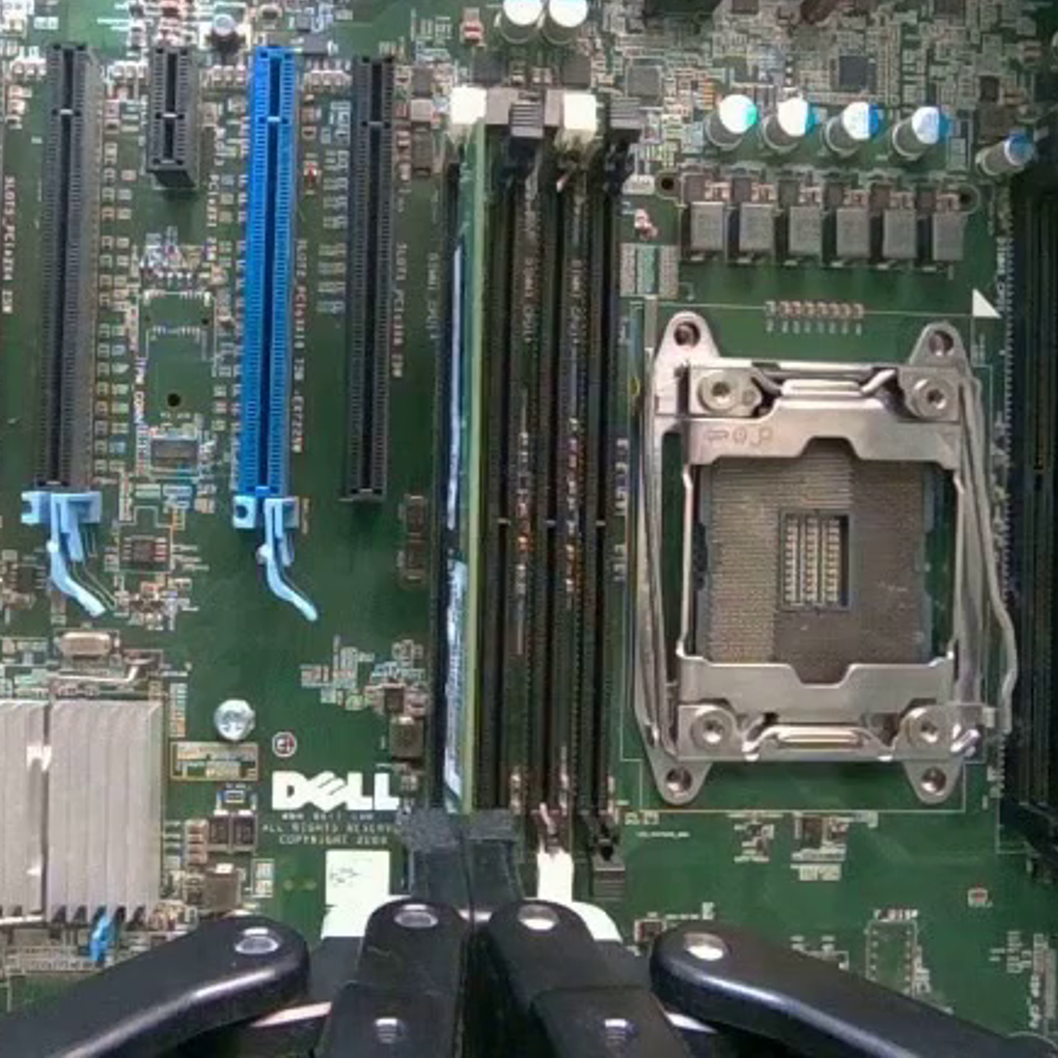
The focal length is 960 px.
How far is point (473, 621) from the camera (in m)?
0.169
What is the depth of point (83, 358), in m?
0.194
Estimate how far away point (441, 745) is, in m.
0.198
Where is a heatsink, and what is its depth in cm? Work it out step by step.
Location: (40, 789)
Endpoints: (42, 912), (45, 703)
Apparent span = sqrt((45 - 42)**2 + (912 - 703)**2) = 209 px
True span ~ 4.2 cm
Distance = focal length * true span / apparent span = 960 * 4.2 / 209 = 19.3 cm
